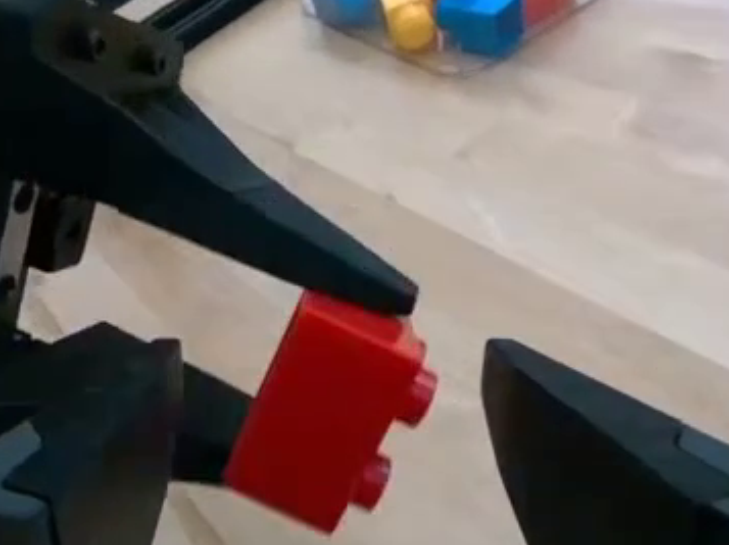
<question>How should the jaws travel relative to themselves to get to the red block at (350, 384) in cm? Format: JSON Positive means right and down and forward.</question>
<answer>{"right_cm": 0.2, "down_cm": 0.0, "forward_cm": -0.7}</answer>
